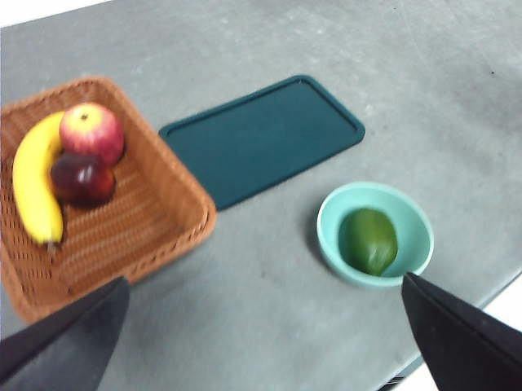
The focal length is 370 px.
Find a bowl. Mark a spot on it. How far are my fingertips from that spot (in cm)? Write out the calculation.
Where the fingertips would meet: at (269, 284), depth ≈ 12.3 cm
Bowl: at (413, 231), depth ≈ 41.0 cm
Forward = object depth - fingertip depth = 41.0 - 12.3 = 28.7 cm
Right of the fingertips ≈ 16.1 cm
Down from the fingertips ≈ 1.0 cm
Straight-line distance = sqrt(forward^2 + right^2 + down^2) = sqrt(28.7^2 + 16.1^2 + 1.0^2) = 32.9 cm
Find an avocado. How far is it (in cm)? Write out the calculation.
Location: (367, 232)
Opposite edges: (339, 231), (398, 250)
Size in pixels = sqrt((398 - 339)^2 + (250 - 231)^2) = 62 px
Physical size ≈ 6.6 cm
Depth = focal length * physical size / size in pixels = 370 * 6.6 / 62 = 39.4 cm
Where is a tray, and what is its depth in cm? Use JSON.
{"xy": [160, 213], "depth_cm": 43.6}
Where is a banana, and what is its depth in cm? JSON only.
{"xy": [38, 150], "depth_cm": 42.8}
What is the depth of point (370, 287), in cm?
41.2
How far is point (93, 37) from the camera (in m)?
0.637
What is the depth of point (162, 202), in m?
0.439
